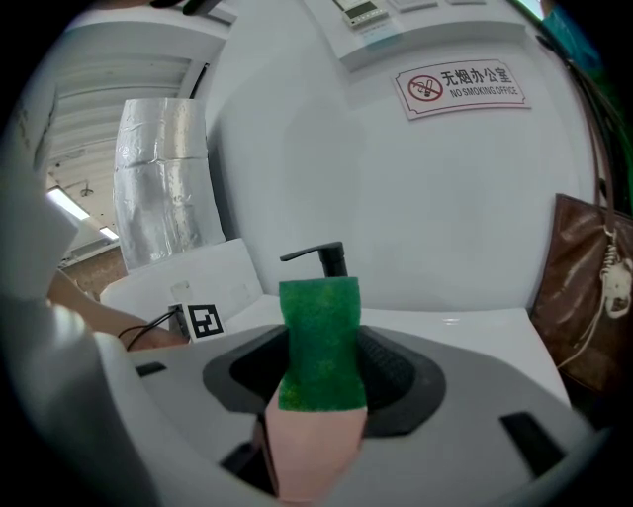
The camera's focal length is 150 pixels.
Depth estimate for the scrubber at pixel (318, 338), please. Answer in cm. Write numbers in words. Answer: Nine centimetres.
please estimate depth for the surface at (226, 312)
Answer in cm. Write numbers in words. Answer: Forty-two centimetres.
The surface at (197, 200) or the surface at (361, 117), farther from camera? Answer: The surface at (197, 200).
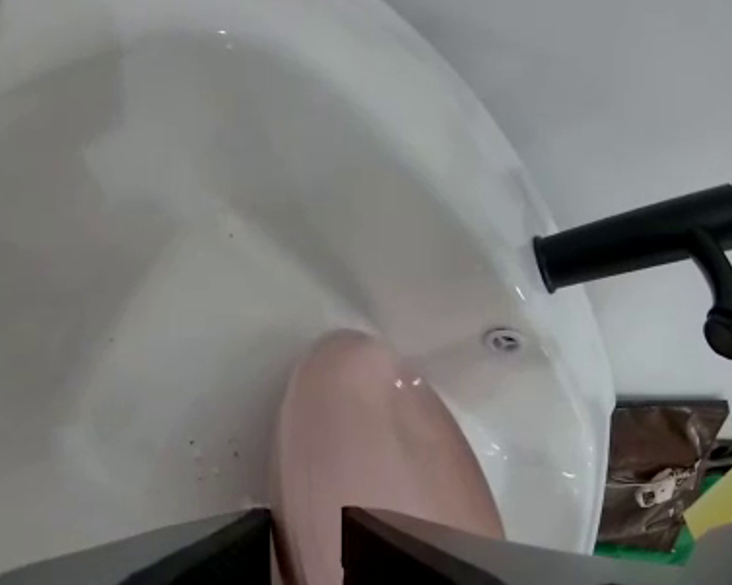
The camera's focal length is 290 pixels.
Depth estimate for the surface at (412, 206), please. Answer in cm. Write numbers in words. Answer: Seventeen centimetres.
please estimate depth for the surface at (82, 300)
Answer in cm. Write numbers in words. Answer: Eleven centimetres.
The surface at (239, 407) or the surface at (278, 346), farther from camera? Answer: The surface at (278, 346).
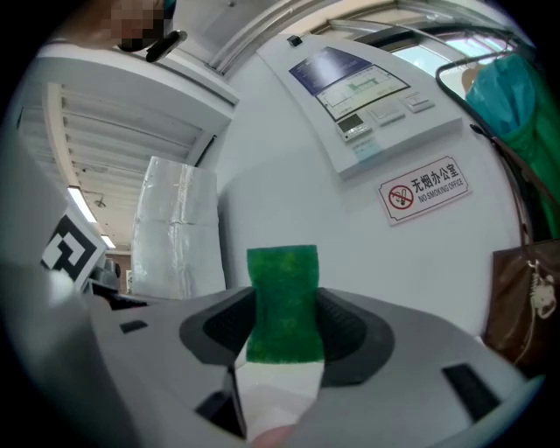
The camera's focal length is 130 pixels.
Depth estimate for the scrubber at pixel (283, 301), please. Answer in cm. Write numbers in words. Answer: Ten centimetres.
please estimate depth for the surface at (298, 243)
Answer in cm. Write numbers in words. Answer: Forty-four centimetres.
The surface at (329, 296) or the surface at (222, 209), farther from camera? Answer: The surface at (222, 209).
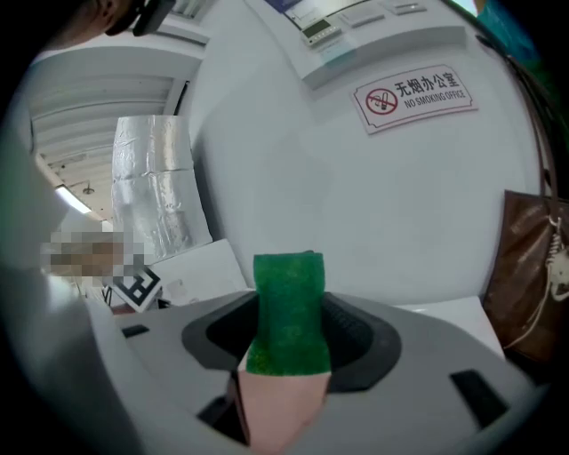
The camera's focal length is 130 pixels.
Depth estimate for the surface at (223, 308), please. Answer in cm. Write numbers in words. Answer: Seven centimetres.
please estimate depth for the green scrubber at pixel (286, 311)
Answer in cm. Write numbers in words. Answer: Ten centimetres.
The surface at (246, 208) or the surface at (374, 168), farther from camera? Answer: The surface at (246, 208).
